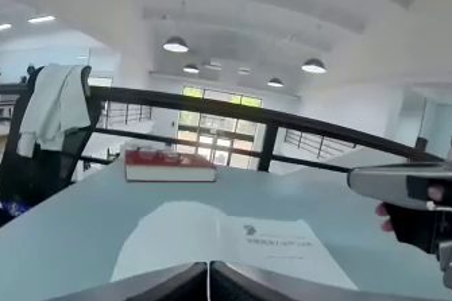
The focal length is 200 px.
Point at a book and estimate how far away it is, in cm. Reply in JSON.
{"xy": [143, 163], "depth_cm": 54.6}
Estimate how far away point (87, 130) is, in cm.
71.2
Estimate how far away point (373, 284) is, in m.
0.25
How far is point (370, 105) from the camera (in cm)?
372.0
